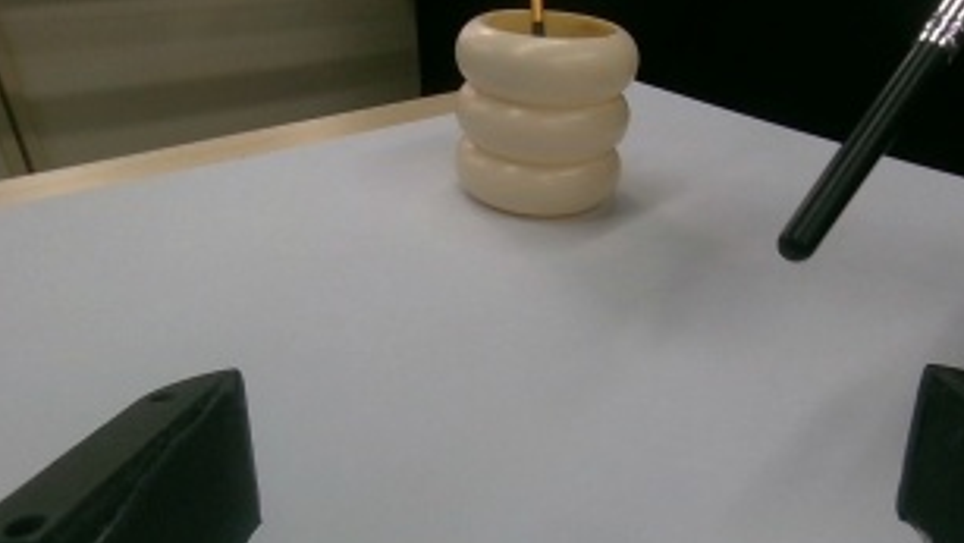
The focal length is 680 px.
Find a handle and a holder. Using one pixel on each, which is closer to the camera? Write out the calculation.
Handle: at (874, 127), depth ≈ 20.3 cm
Holder: at (544, 114), depth ≈ 36.6 cm
Depths: 20.3 < 36.6
Answer: handle
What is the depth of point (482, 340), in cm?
29.6
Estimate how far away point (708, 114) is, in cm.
59.6
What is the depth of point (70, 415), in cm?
24.2
